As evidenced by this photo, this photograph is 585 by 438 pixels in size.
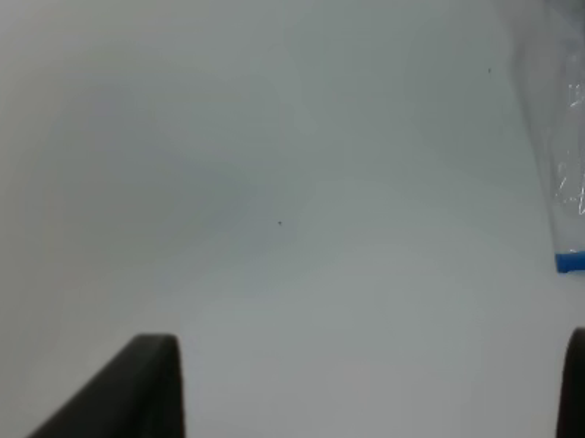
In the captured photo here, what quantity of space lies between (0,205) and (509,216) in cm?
22.4

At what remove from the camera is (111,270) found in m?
0.378

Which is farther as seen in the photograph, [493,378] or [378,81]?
[378,81]

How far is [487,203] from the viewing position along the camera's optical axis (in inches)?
15.74

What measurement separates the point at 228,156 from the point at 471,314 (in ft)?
0.437

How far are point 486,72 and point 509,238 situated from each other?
4.04 inches

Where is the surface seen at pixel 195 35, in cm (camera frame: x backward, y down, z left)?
(-45.9, -9.5, 5.0)

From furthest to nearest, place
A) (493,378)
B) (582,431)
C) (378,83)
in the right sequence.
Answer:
(378,83)
(493,378)
(582,431)

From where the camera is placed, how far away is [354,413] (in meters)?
0.343

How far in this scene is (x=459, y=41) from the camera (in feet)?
1.510

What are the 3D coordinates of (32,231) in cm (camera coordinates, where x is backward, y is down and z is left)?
(-39.0, 0.5, 11.0)

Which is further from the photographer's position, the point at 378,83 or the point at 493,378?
the point at 378,83

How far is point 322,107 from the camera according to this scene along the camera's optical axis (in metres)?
0.432

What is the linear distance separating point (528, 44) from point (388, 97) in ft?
0.284

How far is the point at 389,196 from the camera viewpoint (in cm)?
40.1

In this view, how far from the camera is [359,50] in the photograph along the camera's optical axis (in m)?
0.456

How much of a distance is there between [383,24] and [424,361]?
19.6 centimetres

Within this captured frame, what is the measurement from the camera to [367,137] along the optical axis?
0.421 meters

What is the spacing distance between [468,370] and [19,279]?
0.611 ft

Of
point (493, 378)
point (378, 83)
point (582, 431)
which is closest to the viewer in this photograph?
point (582, 431)

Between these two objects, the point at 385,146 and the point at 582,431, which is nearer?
the point at 582,431

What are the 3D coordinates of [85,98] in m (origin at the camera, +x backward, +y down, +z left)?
(-0.434, -0.058, 0.099)

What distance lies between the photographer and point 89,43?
17.89 inches
